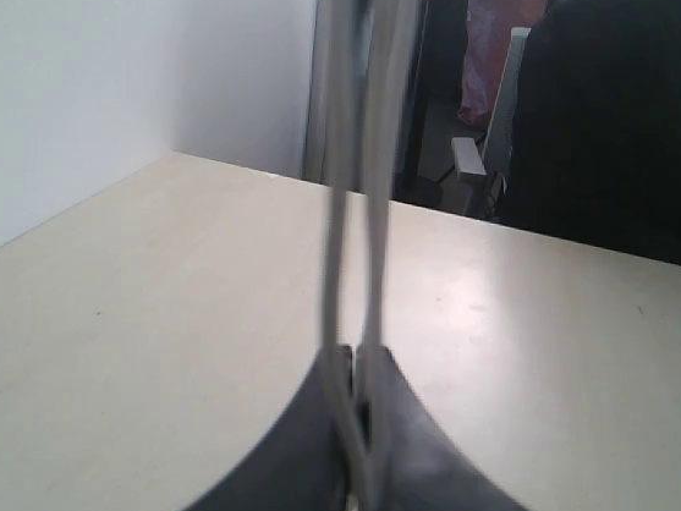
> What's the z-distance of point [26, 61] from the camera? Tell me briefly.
Roughly 0.558 m from the viewpoint.
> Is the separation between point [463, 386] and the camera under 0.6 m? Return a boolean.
true
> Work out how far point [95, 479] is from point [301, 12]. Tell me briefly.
That's roughly 0.986 m.
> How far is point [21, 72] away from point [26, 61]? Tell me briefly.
Somewhere around 0.011 m.
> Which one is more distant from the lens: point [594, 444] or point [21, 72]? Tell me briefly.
Probably point [21, 72].
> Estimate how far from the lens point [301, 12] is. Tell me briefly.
About 1.151 m from the camera.
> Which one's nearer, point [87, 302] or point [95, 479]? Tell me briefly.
point [95, 479]
